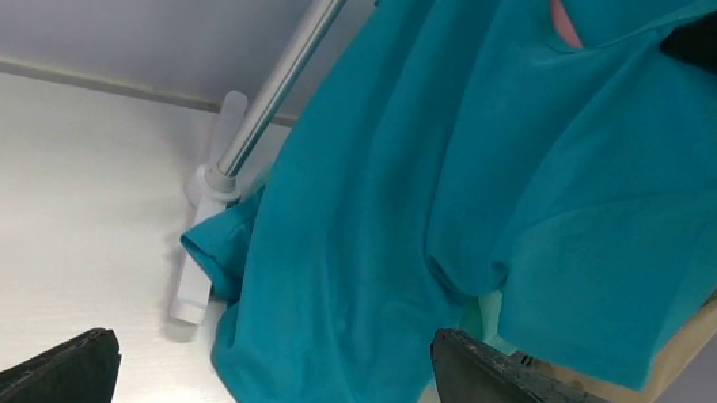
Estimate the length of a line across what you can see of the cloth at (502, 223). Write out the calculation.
Physical size ≈ 36.8 cm
Opposite edges: (324, 83), (659, 348)
Size in pixels = √((659 - 324)² + (348 - 83)²) = 427 px
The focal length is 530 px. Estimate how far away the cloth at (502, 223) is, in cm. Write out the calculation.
Depth = focal length · physical size / size in pixels = 530 · 36.8 / 427 = 45.7 cm
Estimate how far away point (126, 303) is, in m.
0.462
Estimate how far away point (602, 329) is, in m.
0.386
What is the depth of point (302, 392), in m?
0.476
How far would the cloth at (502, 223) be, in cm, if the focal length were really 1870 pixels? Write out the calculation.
Depth = focal length · physical size / size in pixels = 1870 · 36.8 / 427 = 161.2 cm
